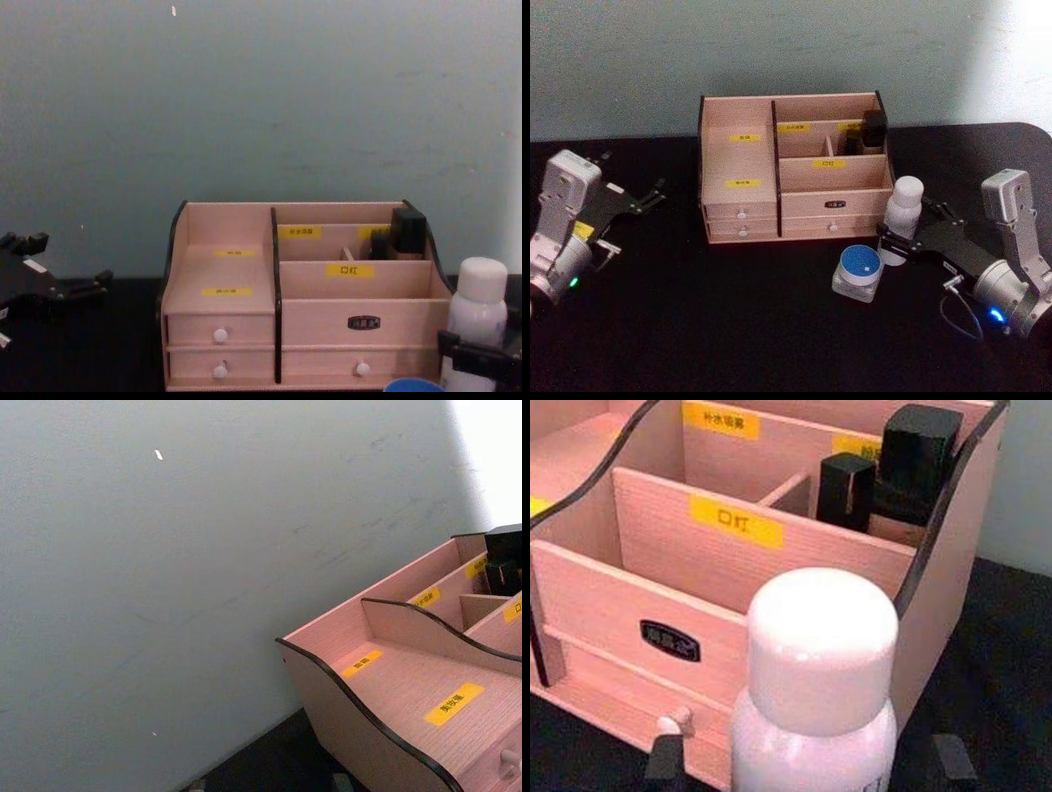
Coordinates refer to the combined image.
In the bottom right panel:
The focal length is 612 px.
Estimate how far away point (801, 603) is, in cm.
13.9
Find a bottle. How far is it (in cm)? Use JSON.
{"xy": [814, 740], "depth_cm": 14.1}
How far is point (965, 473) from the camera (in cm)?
25.2
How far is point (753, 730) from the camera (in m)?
0.148
